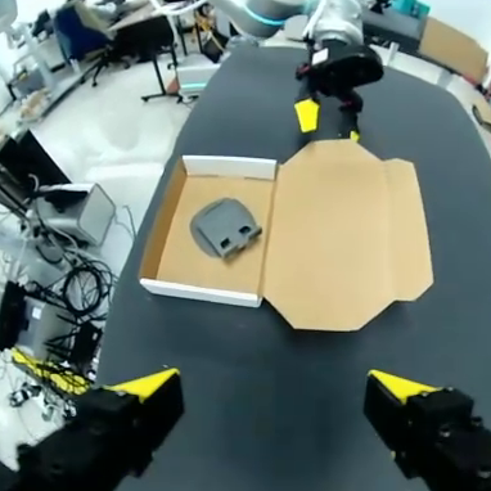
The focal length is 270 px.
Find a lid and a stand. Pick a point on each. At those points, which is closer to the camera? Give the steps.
Lid: pixel (350, 233), depth ≈ 29.1 cm
Stand: pixel (226, 224), depth ≈ 34.2 cm
Comparison: 29.1 < 34.2
Closer to the camera: lid
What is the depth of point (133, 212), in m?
1.137
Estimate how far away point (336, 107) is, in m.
0.471
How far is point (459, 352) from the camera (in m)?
0.306
